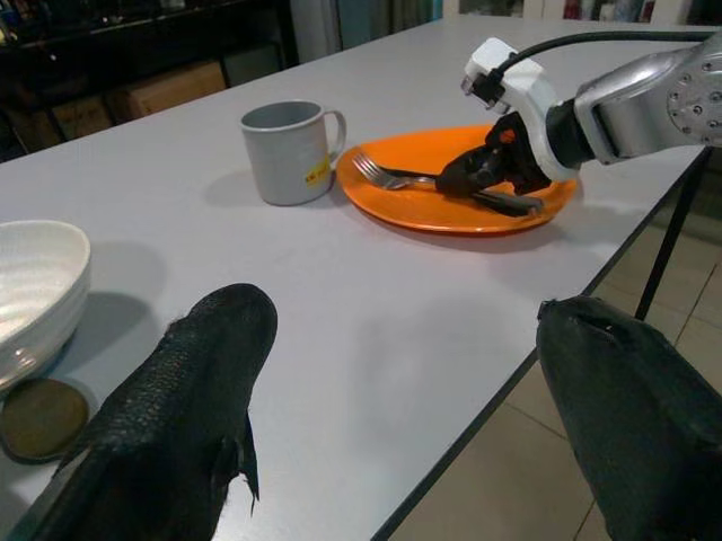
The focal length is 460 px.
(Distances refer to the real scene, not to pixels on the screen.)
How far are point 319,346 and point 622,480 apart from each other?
229 mm

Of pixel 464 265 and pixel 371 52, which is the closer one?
pixel 464 265

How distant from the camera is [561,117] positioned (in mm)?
299

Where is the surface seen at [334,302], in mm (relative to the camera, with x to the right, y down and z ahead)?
(-23, 22, 321)

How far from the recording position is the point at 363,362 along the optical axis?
27.7cm

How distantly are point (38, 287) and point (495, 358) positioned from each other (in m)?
0.302

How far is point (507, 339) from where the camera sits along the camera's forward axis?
0.282m

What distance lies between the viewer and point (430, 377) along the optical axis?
26.4 centimetres

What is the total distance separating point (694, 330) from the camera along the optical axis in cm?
118.0

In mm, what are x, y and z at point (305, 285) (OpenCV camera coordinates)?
(-45, 11, 339)

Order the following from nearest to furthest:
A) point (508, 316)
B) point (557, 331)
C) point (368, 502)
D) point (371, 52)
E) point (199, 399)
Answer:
point (199, 399) → point (557, 331) → point (368, 502) → point (508, 316) → point (371, 52)

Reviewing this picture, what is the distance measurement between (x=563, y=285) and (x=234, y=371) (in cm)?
28.6

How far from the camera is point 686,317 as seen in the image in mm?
1217

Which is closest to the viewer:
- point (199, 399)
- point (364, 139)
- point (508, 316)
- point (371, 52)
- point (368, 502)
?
point (199, 399)

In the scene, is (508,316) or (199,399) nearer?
(199,399)

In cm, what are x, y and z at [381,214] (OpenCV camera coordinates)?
(1.2, -4.6, 37.9)

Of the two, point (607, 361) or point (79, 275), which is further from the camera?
point (79, 275)

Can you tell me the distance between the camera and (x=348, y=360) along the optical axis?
279 mm

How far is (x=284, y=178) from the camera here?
40.8 centimetres

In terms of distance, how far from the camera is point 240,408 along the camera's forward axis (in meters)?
0.080

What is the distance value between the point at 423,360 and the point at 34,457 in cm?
21.3

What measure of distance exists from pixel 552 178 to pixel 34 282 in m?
0.365

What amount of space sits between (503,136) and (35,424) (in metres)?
0.344
